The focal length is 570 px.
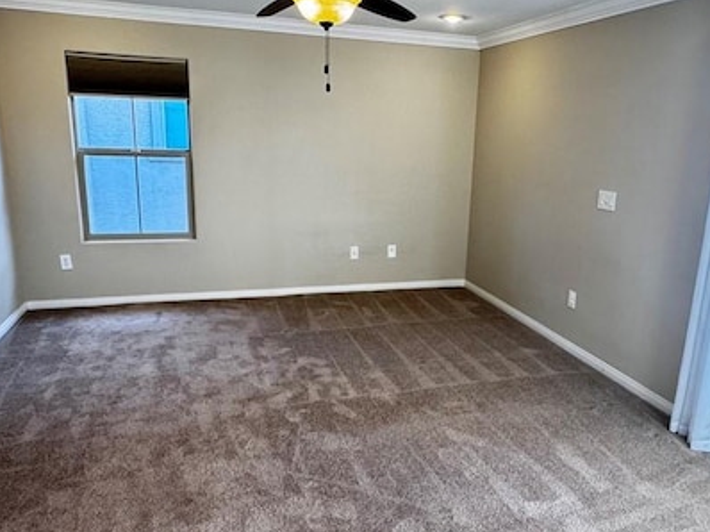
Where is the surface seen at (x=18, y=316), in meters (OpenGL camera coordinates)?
(-2.66, -0.41, -4.84)

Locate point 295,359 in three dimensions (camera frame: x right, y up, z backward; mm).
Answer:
(-403, -656, -4049)

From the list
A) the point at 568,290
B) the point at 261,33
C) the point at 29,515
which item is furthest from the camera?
the point at 261,33

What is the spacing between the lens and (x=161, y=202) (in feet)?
17.0

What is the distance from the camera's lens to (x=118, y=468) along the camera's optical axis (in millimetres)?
2801

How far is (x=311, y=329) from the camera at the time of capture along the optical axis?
4.64 metres

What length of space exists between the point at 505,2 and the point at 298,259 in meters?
2.85

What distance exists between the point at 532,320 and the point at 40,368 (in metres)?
3.60

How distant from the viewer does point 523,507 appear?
8.05 feet

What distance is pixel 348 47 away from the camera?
513 cm

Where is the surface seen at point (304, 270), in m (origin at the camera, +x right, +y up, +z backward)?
(-0.46, -0.05, -5.53)

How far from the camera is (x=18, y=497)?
2.61 metres

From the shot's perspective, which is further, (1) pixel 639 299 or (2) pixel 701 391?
(1) pixel 639 299

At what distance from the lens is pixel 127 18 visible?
15.3ft

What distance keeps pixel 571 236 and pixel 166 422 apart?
2967 mm

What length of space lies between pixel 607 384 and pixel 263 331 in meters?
2.57

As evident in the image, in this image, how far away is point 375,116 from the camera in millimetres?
5326

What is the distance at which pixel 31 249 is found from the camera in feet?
16.2

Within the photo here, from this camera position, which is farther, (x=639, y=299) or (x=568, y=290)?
(x=568, y=290)

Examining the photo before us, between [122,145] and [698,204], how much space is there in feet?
14.3

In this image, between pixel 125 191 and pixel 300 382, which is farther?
pixel 125 191

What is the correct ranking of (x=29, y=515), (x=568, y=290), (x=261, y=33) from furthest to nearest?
1. (x=261, y=33)
2. (x=568, y=290)
3. (x=29, y=515)

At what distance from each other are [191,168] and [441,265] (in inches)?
100
